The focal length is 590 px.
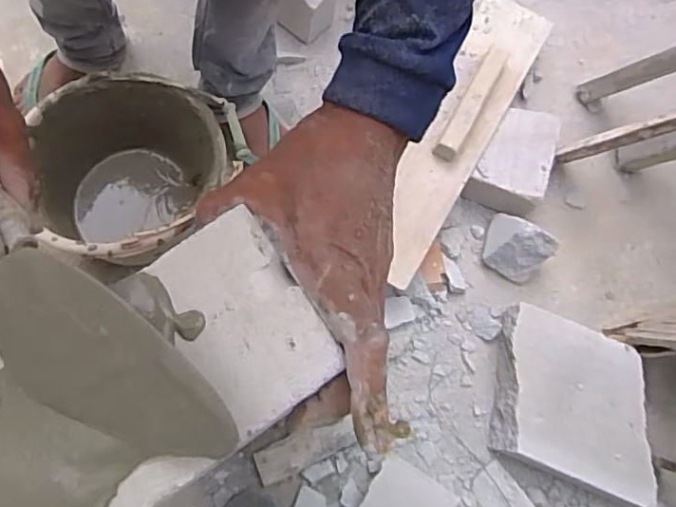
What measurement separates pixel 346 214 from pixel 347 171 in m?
0.02

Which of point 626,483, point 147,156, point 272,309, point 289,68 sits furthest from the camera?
point 289,68

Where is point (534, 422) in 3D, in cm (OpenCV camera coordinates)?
(24.9, 21.3, 83.4)

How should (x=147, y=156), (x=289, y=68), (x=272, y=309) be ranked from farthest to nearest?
1. (x=289, y=68)
2. (x=147, y=156)
3. (x=272, y=309)

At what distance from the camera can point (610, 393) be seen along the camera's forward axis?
0.86 m

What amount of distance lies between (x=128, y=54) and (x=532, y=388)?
2.719ft

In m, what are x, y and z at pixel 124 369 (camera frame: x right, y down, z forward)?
(-0.092, 0.049, 0.255)

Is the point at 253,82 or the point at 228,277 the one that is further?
the point at 253,82

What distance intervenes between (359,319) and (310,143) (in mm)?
96

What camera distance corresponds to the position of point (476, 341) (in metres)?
0.93

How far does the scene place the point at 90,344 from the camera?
25.5cm

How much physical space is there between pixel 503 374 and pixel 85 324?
75.7cm

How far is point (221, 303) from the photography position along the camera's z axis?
299mm

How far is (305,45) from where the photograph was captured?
102.3 cm

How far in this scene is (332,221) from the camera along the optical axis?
0.30 m

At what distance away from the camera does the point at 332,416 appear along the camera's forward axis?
0.31 meters

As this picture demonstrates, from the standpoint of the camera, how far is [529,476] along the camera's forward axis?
2.870 ft

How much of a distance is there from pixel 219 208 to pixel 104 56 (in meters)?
0.72

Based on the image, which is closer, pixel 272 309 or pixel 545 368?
pixel 272 309

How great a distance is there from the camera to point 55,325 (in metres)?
0.26

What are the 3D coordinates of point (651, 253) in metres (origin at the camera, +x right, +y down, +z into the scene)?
(0.495, -0.008, 1.007)

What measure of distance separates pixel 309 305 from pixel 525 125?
30.38 inches
